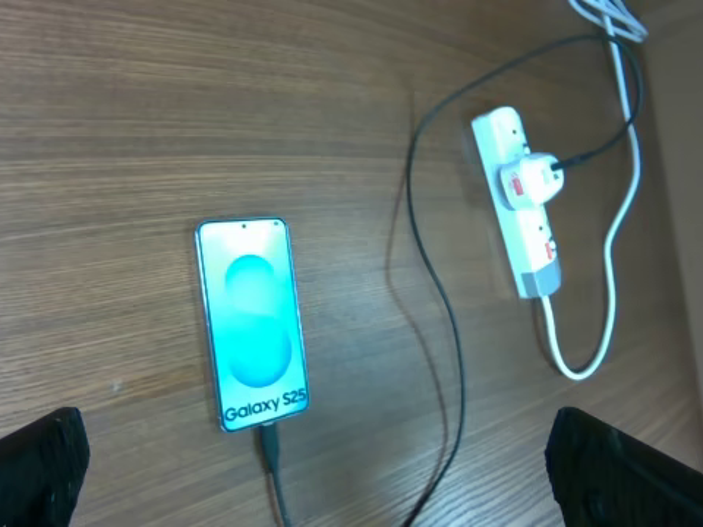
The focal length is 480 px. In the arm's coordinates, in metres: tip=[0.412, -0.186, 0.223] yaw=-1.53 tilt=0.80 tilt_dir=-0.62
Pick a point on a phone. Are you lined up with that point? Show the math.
Phone: at (243, 246)
Spot straight below the gripper: (116, 363)
Error right in the image ≈ 0.077 m
Error up in the image ≈ 0.080 m
Image right, in the arm's axes = (cos(yaw), sin(yaw)) = (cos(-1.53), sin(-1.53)) = (0.041, -0.999)
Image up, in the arm's axes = (-sin(yaw), cos(yaw)) = (0.999, 0.041)
Move = error right × image right + error up × image up = 0.077 × (0.041, -0.999) + 0.080 × (0.999, 0.041) = (0.083, -0.074) m
Target = tip + move = (0.412, -0.186) + (0.083, -0.074) = (0.495, -0.260) m
Distance to move = √(0.083² + (-0.074)²) = 0.111 m
Lined up (within 0.02 m)? 0.111 ≥ 0.02, so no
